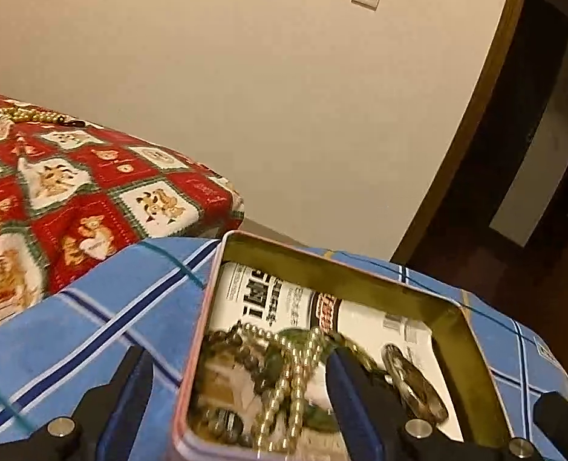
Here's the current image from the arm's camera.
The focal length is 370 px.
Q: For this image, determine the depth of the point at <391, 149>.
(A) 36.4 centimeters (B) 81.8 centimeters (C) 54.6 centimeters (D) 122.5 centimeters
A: (D) 122.5 centimeters
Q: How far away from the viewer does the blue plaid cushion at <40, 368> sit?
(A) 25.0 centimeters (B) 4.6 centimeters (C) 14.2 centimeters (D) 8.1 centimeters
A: (C) 14.2 centimeters
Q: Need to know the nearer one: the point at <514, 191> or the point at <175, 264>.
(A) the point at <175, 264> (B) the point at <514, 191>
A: (A) the point at <175, 264>
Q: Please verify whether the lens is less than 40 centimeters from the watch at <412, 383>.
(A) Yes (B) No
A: (A) Yes
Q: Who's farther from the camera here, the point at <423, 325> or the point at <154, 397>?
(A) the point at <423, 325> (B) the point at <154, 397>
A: (A) the point at <423, 325>
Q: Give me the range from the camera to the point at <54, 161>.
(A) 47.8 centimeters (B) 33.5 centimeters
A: (B) 33.5 centimeters
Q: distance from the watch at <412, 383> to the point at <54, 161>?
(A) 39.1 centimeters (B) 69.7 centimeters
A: (A) 39.1 centimeters
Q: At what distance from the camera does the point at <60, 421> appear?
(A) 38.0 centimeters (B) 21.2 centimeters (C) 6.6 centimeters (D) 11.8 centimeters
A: (C) 6.6 centimeters
